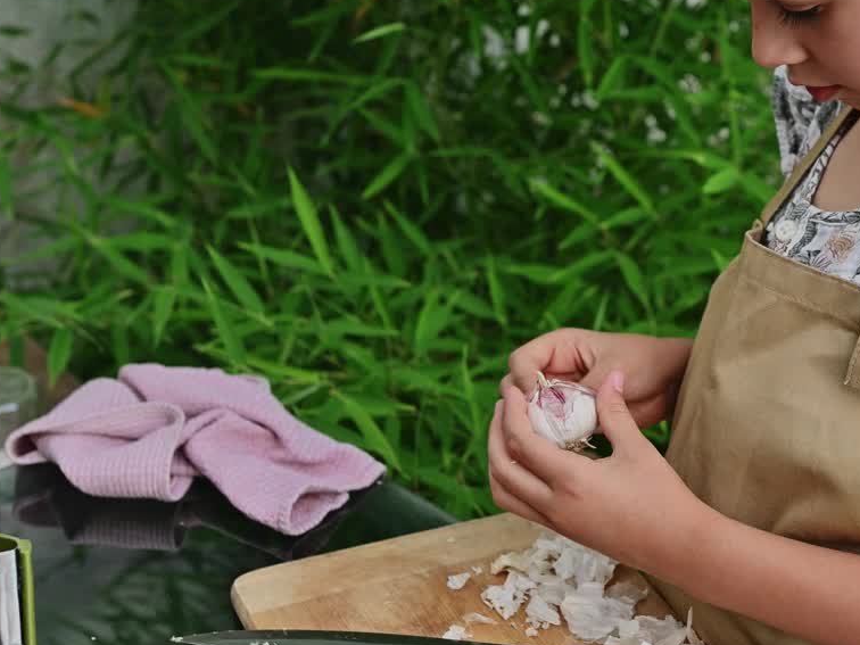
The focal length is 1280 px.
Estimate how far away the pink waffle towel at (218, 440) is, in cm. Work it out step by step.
Opposite edges: (49, 411), (380, 478)
True size: about 30.8 cm
Size in the image = sqrt((380 - 49)^2 + (478 - 411)^2) = 338 px
Distance from the camera = focal length * true size / size in the image = 1280 * 30.8 / 338 = 116.6 cm
